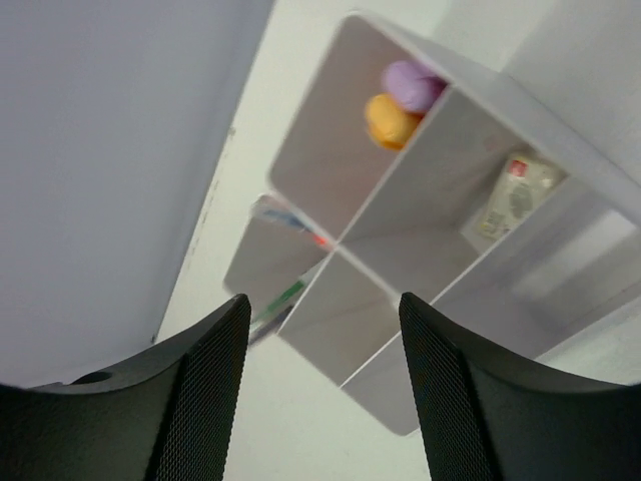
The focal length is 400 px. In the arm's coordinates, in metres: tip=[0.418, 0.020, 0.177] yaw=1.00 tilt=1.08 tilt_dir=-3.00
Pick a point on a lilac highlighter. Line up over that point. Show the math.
Lilac highlighter: at (411, 82)
Spot straight below the gripper: (519, 251)
Offset right in the image ≈ 0.008 m, after correcting for the viewing angle (in raw pixels, the point is left of the landing spot)
Offset up in the image ≈ 0.081 m
Image right, in the arm's axes = (cos(yaw), sin(yaw)) = (cos(1.00), sin(1.00)) = (0.540, 0.841)
Image up, in the arm's axes = (-sin(yaw), cos(yaw)) = (-0.841, 0.540)
Move = offset right × image right + offset up × image up = 0.008 × (0.540, 0.841) + 0.081 × (-0.841, 0.540) = (-0.064, 0.050) m
Goal = tip + move = (0.418, 0.020) + (-0.064, 0.050) = (0.354, 0.070) m
Distance to move = √((-0.064)² + 0.050²) = 0.081 m
Lined up before moving (within 0.02 m)? 0.081 ≥ 0.02, so no
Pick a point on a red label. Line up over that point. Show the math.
Red label: at (517, 169)
Spot straight below the gripper: (519, 251)
Offset right in the image ≈ 0.006 m
Offset up in the image ≈ 0.050 m
Image right, in the arm's axes = (cos(yaw), sin(yaw)) = (cos(1.00), sin(1.00)) = (0.540, 0.841)
Image up, in the arm's axes = (-sin(yaw), cos(yaw)) = (-0.841, 0.540)
Move = offset right × image right + offset up × image up = 0.006 × (0.540, 0.841) + 0.050 × (-0.841, 0.540) = (-0.039, 0.032) m
Goal = tip + move = (0.418, 0.020) + (-0.039, 0.032) = (0.379, 0.052) m
Distance to move = √((-0.039)² + 0.032²) = 0.050 m
Lined up before moving (within 0.02 m)? 0.050 ≥ 0.02, so no
